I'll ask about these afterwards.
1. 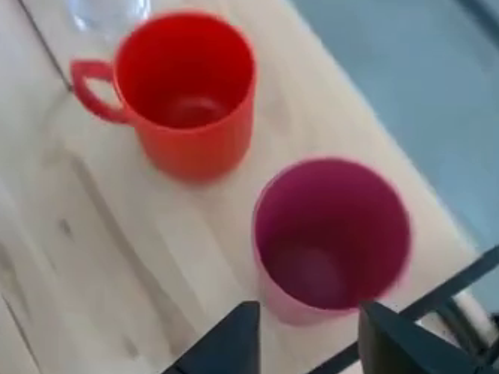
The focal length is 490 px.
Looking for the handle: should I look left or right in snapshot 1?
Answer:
left
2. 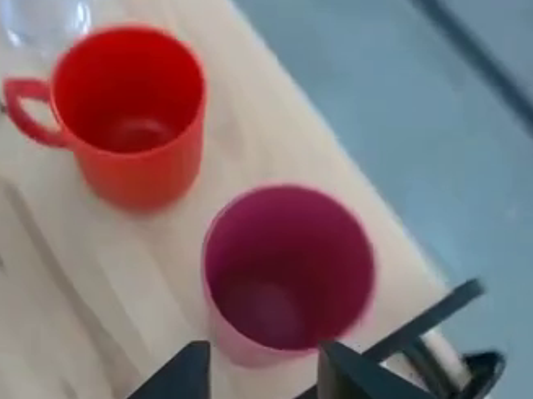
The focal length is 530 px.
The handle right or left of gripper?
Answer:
left
